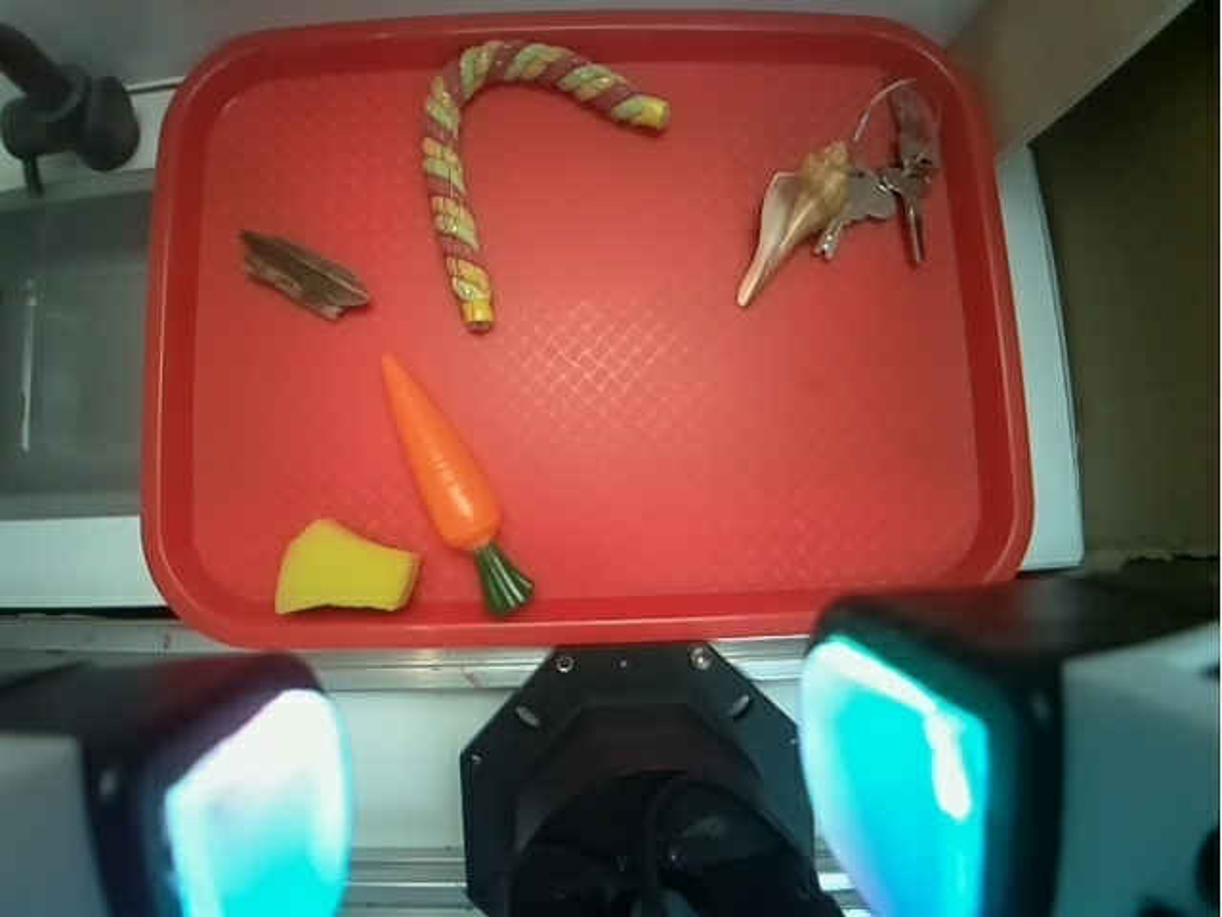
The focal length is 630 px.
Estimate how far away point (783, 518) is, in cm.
28.5
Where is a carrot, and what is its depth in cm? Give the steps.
Position in the image: (461, 501)
Opposite edges: (399, 363), (508, 612)
Size in the image = √((508 − 399)² + (612 − 363)²) = 272 px
Real size ≈ 12.1 cm
Distance from the camera = focal length × real size / size in the image = 630 × 12.1 / 272 = 28.0 cm
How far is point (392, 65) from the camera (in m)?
0.296
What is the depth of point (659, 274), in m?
0.292
